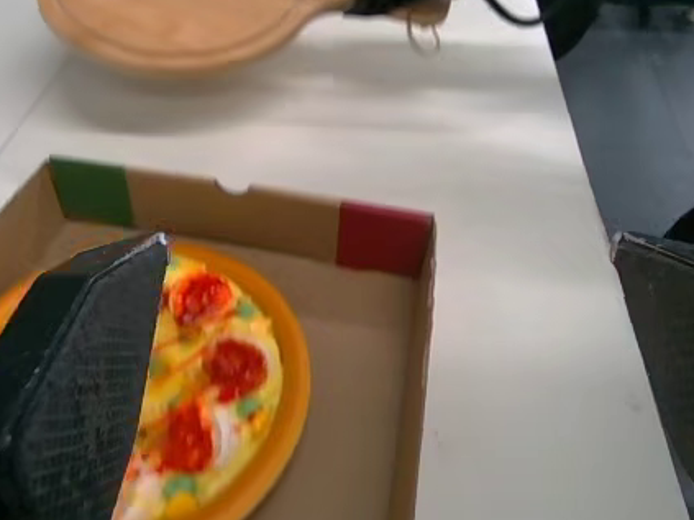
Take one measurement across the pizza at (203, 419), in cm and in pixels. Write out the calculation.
True size ≈ 10.8 cm
Edges: (182, 517), (234, 285)
Size in the image = sqrt((234 - 182)^2 + (517 - 285)^2) = 238 px
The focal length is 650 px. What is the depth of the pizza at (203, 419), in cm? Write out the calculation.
Distance from the camera = focal length * true size / size in the image = 650 * 10.8 / 238 = 29.5 cm
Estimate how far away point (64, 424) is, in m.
0.065
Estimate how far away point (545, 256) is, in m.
0.369
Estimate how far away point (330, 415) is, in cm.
29.1
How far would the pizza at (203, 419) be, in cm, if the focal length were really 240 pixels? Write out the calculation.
Distance from the camera = focal length * true size / size in the image = 240 * 10.8 / 238 = 10.9 cm
